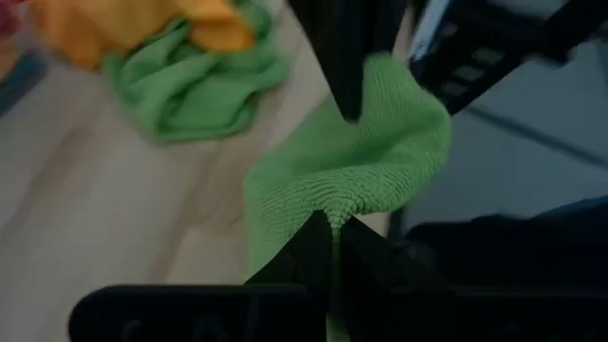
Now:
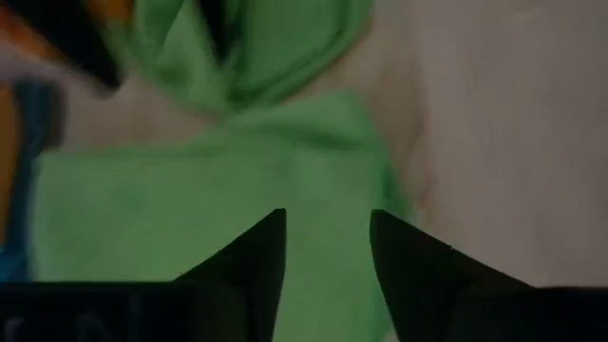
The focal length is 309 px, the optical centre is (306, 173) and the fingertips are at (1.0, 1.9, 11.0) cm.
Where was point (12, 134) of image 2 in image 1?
[11, 69]
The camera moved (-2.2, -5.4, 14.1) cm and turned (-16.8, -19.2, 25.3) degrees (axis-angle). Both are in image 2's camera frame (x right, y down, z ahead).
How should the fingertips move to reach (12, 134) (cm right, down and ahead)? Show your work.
Same point in image 1: (11, 69)
Lens distortion: small
Corrected for the turn = (11, 69) rotated by (16.8, 19.2, -25.3) degrees = (121, 99)
Shift in x = 121 - 12 = 109 px
Pixels from centre = 121 - 306 = -185 px
Depth = (focal length · move right - pixels from centre · move ahead) / shift = (309 · (-2.2) - (-185) · 14.1) / 109 = (-679.8 - (-2608.5)) / 109 = 1928.7 / 109 = 17.7 cm
Right of the camera ≈ -17.1 cm
Down from the camera ≈ -2.3 cm
From the fingertips = (right, down, depth) - fingertips = (-17.1, -2.3, 17.7) - (1.0, 1.9, 11.0) = (-18.1, -4.2, 6.7) cm
Would closing now pinch that exact spot? no
